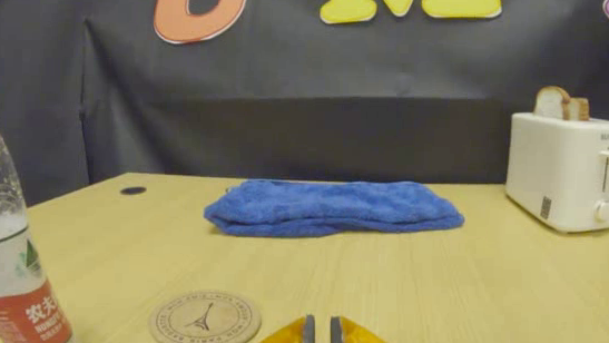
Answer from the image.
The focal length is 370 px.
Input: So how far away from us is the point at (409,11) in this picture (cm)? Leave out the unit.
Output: 61.2
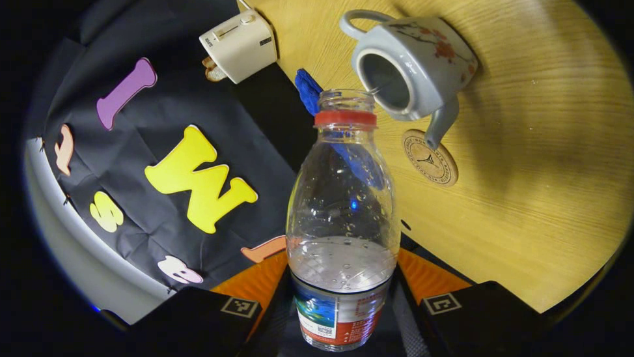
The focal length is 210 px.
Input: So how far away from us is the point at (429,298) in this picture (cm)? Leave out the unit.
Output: 6.5
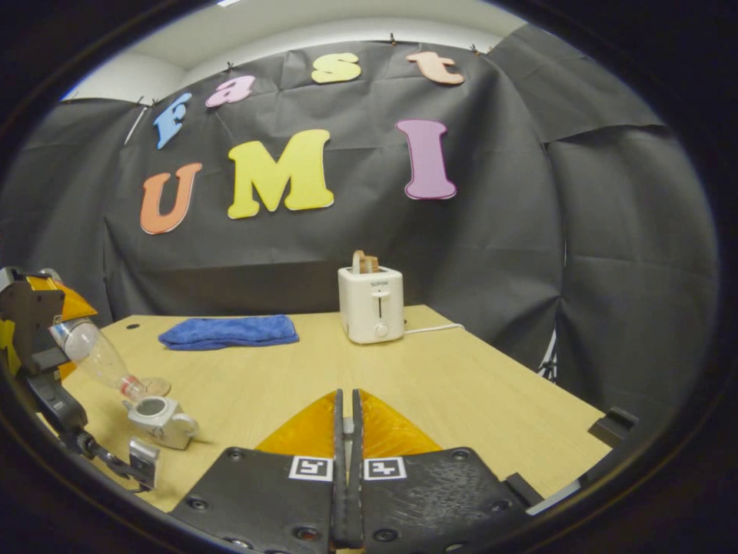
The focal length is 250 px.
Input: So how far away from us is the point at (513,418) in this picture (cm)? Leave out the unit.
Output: 22.6
